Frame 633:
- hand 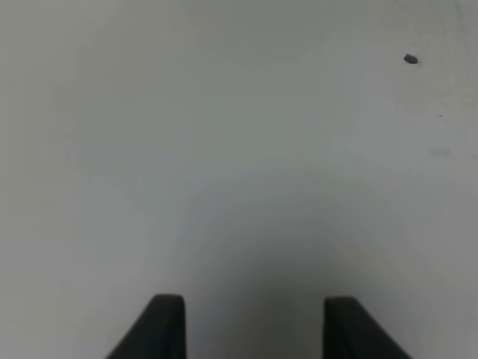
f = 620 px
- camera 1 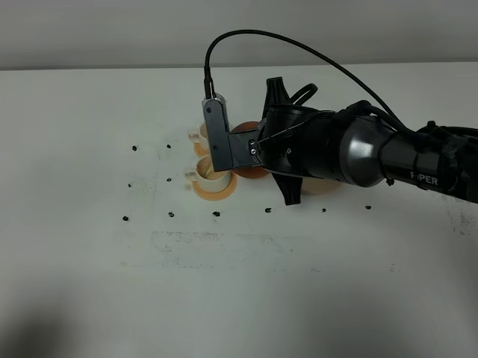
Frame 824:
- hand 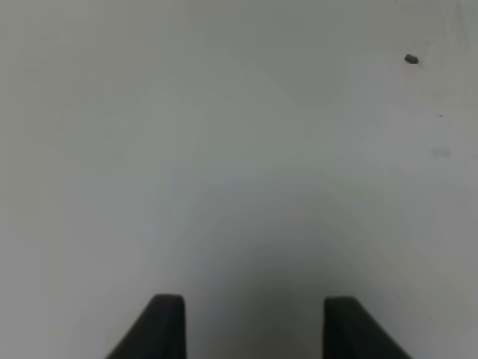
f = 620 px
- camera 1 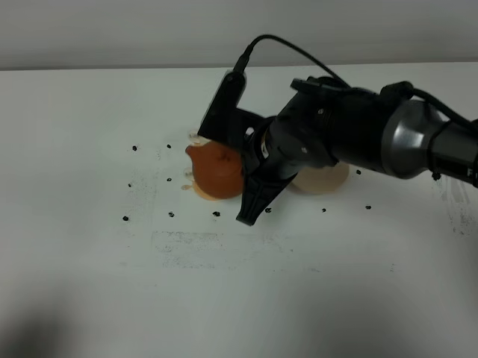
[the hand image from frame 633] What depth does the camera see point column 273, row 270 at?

About 33.5 centimeters.

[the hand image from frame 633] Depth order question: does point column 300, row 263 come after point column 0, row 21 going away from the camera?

No

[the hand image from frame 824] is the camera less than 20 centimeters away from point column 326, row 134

No

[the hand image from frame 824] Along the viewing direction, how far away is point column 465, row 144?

Around 38.0 centimeters.

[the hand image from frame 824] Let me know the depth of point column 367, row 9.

43.4 centimeters.

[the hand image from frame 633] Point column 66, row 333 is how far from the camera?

I'd say 31.2 centimeters.

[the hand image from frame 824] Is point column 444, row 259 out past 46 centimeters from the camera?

No

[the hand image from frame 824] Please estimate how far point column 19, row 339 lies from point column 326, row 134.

It's about 20.5 centimeters.

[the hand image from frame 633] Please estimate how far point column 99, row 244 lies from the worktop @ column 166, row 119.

I get 8.8 centimeters.

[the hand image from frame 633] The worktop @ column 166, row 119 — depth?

The camera is 37.8 centimeters from the worktop @ column 166, row 119.

